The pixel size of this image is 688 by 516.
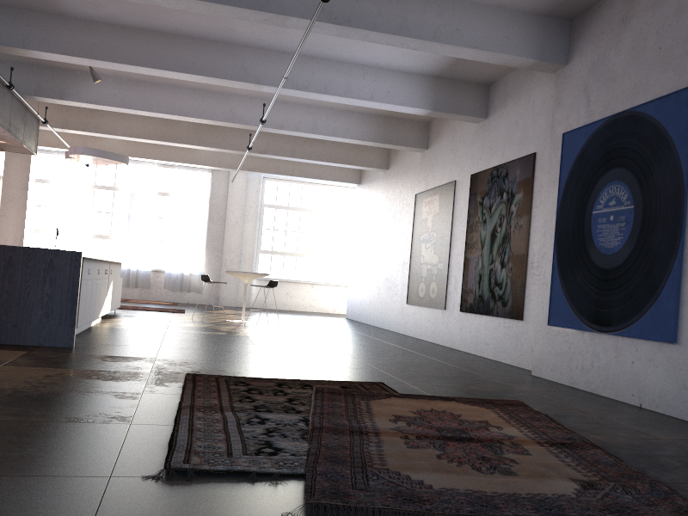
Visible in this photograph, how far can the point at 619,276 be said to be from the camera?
684 centimetres

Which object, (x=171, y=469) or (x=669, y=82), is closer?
(x=171, y=469)

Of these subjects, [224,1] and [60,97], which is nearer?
[224,1]

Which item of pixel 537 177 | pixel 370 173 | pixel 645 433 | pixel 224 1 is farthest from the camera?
pixel 370 173

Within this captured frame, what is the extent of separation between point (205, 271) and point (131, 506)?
62.8ft

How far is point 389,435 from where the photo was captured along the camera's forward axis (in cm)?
414

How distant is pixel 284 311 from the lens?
20.9m

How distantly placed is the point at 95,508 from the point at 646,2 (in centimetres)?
641

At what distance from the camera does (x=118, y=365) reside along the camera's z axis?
261 inches

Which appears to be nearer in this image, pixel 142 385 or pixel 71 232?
pixel 142 385

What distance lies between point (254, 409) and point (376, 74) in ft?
23.4

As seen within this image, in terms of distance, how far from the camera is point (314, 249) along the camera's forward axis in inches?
886

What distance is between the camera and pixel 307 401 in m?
5.28

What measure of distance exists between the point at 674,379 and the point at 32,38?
8591 millimetres

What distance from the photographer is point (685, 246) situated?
5.94 metres

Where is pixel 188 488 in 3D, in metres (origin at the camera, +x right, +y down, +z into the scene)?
(-0.60, 0.89, 2.99)

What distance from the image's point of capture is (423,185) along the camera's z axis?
14.1 meters

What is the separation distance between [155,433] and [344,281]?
1869 centimetres

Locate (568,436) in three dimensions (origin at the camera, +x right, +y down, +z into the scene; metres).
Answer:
(1.35, 1.07, 4.46)

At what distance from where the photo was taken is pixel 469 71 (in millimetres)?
10637

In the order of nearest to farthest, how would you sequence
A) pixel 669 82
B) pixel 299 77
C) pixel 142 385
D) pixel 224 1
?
pixel 142 385, pixel 669 82, pixel 224 1, pixel 299 77

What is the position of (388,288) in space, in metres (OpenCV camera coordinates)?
(0.93, 0.64, 15.96)

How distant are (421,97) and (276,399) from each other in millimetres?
6803
